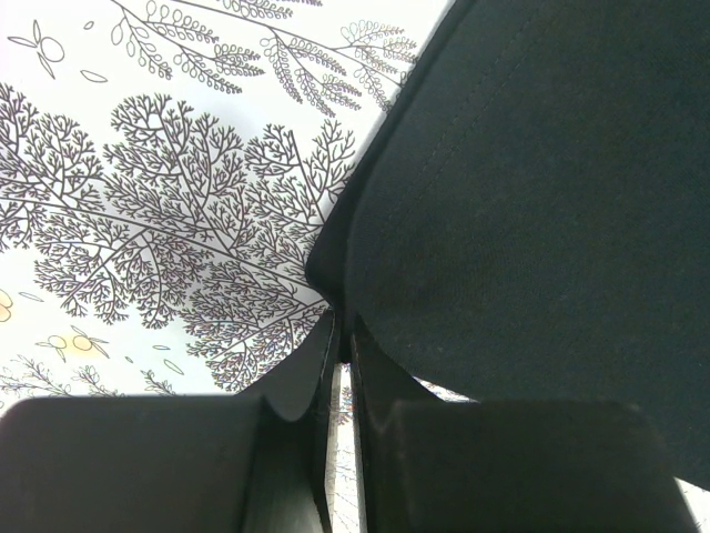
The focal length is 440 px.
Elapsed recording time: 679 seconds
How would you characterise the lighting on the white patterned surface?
Bright
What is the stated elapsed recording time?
The stated elapsed recording time is 679 seconds.
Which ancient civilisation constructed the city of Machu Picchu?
Machu Picchu was constructed by the Inca civilisation.
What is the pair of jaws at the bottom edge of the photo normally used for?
Gripping and holding objects
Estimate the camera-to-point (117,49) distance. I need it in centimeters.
roughly 10.9 cm
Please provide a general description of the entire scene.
A dark piece of fabric with a line of stitching lies on a white surface decorated with botanical line drawings and a few pale yellow accents. At the bottom of the view, two dark gripper fingers meet at a corner of the fabric.
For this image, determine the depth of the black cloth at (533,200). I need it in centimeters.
roughly 12.8 cm
